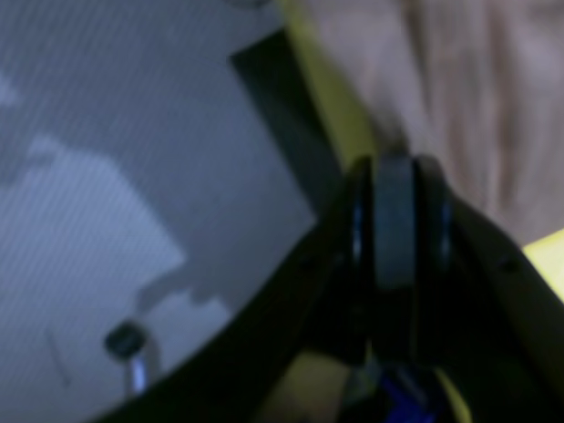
The camera is separated from the spot at (400, 280) by ninety-three millimetres.
Along the camera's viewing axis, the spot at (543, 367) is fifty-five millimetres out.
The segment joining the spot at (281, 305) and the spot at (523, 275) has a length of thirty-eight millimetres.
From the viewpoint of this photo, the spot at (406, 237) is ninety-three millimetres away.
